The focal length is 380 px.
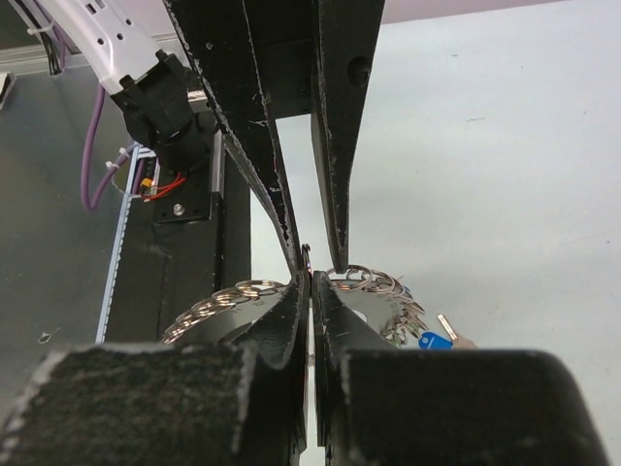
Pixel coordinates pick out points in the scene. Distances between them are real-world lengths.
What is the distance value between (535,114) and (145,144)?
50.8cm

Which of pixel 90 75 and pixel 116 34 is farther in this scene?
pixel 90 75

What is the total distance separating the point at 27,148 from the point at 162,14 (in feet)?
1.031

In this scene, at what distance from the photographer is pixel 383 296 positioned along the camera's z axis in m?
0.185

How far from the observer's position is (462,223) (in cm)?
44.0

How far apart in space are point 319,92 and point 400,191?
0.354 meters

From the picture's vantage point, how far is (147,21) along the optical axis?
654 mm

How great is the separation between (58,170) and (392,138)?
1.546 feet

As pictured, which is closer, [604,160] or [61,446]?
[61,446]

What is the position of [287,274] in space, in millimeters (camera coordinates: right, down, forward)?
(-30, 44, 427)

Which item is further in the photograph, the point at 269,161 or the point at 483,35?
the point at 483,35

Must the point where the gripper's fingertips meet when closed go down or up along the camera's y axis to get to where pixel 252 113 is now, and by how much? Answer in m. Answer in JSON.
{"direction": "up", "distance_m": 0.058}

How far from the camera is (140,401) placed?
3.2 centimetres

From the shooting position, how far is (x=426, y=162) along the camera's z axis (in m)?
0.488

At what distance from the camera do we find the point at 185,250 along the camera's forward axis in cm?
44.7

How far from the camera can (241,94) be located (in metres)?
0.123

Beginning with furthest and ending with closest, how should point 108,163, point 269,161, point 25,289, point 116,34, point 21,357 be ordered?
1. point 108,163
2. point 25,289
3. point 21,357
4. point 116,34
5. point 269,161

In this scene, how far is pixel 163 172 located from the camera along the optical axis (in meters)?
0.503

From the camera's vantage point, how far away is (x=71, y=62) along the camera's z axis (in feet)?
2.163

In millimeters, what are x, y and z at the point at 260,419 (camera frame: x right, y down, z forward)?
(-6, 20, 42)

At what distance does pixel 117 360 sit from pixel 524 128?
22.74 inches

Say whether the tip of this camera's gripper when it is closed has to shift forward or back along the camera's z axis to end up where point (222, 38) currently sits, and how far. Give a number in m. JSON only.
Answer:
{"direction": "back", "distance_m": 0.038}

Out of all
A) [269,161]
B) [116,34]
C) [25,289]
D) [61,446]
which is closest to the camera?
[61,446]

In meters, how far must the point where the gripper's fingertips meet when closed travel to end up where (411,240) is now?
0.307

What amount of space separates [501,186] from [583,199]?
93mm

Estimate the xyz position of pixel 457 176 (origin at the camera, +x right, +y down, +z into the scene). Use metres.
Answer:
(0.179, -0.074, 0.475)

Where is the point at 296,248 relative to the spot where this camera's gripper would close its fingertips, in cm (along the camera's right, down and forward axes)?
(-0.6, -1.2, 0.3)
